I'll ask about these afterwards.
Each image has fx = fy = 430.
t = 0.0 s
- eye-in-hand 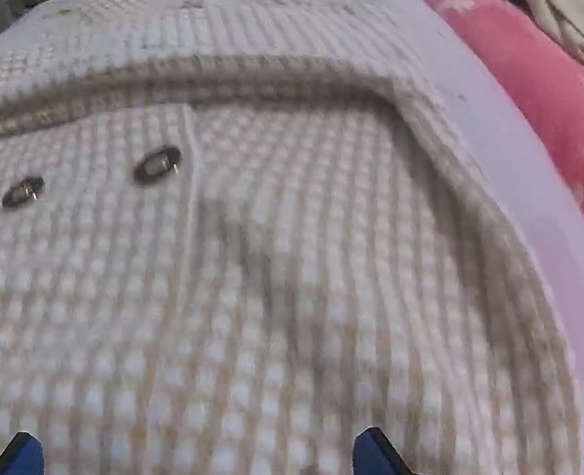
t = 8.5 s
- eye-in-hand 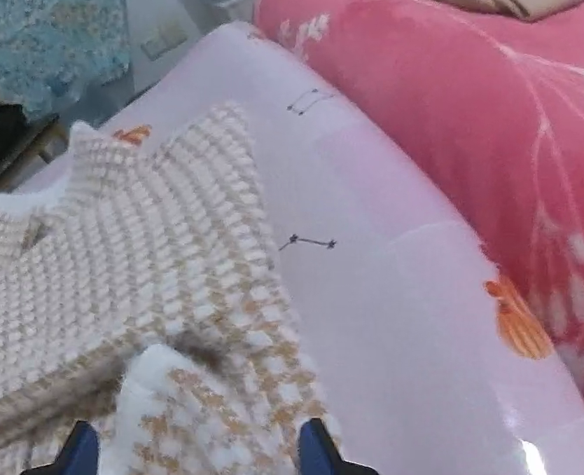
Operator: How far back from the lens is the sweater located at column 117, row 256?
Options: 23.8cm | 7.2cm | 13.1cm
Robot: 23.8cm
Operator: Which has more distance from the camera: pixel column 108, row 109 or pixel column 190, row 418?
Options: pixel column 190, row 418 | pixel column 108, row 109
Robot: pixel column 108, row 109
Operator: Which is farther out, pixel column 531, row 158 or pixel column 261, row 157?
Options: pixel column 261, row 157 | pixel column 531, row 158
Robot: pixel column 261, row 157
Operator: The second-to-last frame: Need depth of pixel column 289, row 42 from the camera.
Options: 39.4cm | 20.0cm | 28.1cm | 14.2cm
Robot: 28.1cm
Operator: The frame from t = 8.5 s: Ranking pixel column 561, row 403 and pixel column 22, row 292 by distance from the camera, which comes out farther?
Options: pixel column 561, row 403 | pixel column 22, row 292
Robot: pixel column 22, row 292
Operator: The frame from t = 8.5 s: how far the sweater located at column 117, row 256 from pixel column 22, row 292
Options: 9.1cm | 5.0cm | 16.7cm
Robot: 9.1cm
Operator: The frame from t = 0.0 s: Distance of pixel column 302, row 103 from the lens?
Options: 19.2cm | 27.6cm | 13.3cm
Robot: 27.6cm
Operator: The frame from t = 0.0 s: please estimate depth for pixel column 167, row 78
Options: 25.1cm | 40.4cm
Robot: 25.1cm
